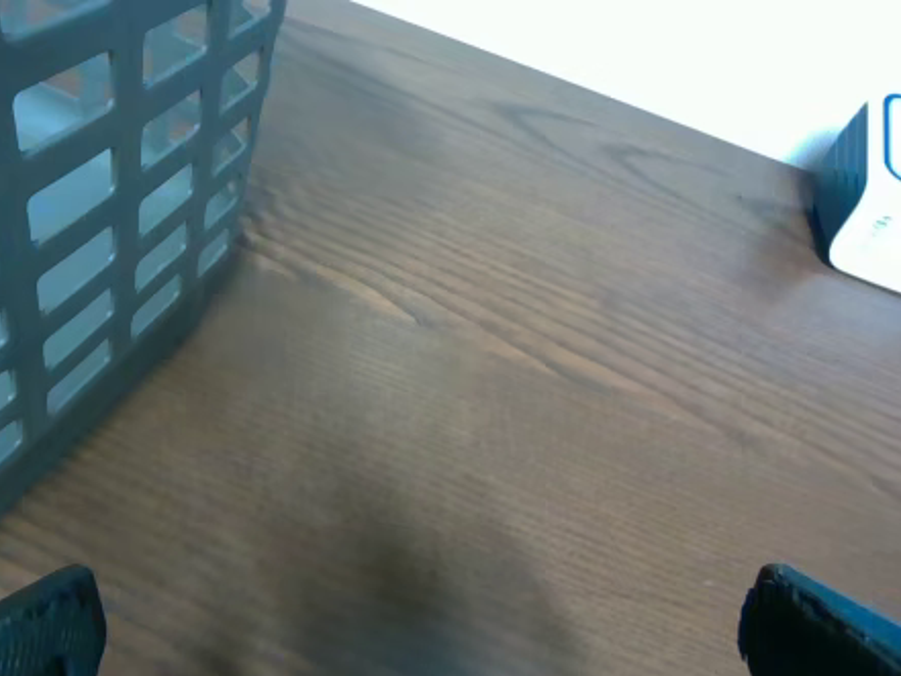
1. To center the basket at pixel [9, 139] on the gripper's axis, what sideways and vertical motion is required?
left: 74 mm; up: 57 mm
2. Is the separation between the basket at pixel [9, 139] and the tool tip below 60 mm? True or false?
false
